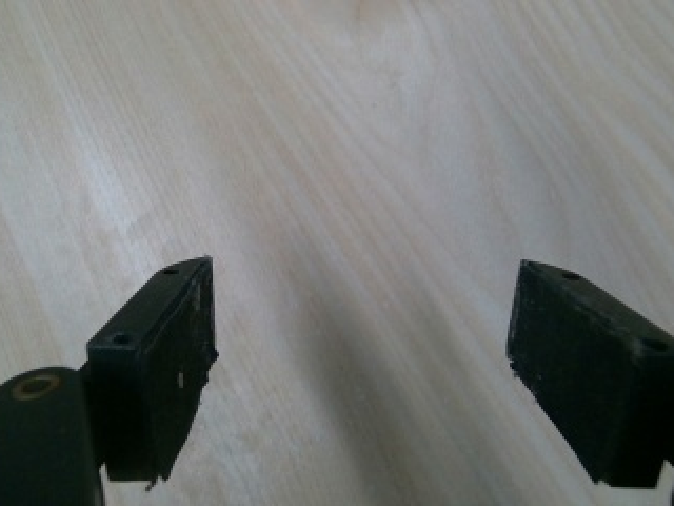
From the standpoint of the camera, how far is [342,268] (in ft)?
0.467

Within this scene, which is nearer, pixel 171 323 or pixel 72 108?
pixel 171 323

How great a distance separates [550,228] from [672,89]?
60 mm

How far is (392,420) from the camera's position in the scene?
0.136 m

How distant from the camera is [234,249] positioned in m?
0.144

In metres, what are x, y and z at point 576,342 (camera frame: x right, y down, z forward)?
(0.039, 0.015, 0.077)

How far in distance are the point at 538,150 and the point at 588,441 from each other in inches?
3.82

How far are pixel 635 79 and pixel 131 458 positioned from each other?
0.566 ft

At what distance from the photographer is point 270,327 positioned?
14.0 centimetres

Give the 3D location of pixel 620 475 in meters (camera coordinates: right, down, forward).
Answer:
(0.042, 0.033, 0.070)

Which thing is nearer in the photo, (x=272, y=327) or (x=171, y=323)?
(x=171, y=323)

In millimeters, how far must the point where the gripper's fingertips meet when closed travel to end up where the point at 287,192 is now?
46

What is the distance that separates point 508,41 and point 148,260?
137 millimetres

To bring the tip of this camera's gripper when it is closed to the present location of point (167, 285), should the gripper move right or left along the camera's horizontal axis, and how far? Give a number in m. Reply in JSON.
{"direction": "left", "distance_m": 0.034}

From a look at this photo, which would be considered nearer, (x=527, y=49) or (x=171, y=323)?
(x=171, y=323)

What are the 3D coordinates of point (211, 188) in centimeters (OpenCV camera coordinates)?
(-4.1, -2.1, 14.7)

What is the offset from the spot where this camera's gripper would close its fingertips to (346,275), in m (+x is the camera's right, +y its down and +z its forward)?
(-0.001, 0.000, 0.029)

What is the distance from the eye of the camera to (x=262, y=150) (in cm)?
14.8

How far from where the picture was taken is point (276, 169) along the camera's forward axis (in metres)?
0.147

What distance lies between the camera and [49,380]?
6.3 cm

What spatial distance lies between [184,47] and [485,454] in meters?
0.161

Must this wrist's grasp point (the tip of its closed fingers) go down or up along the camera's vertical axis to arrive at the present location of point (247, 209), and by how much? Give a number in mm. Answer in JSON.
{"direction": "up", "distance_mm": 20}

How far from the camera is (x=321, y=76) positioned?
0.151 meters

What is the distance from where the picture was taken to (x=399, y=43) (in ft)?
0.498
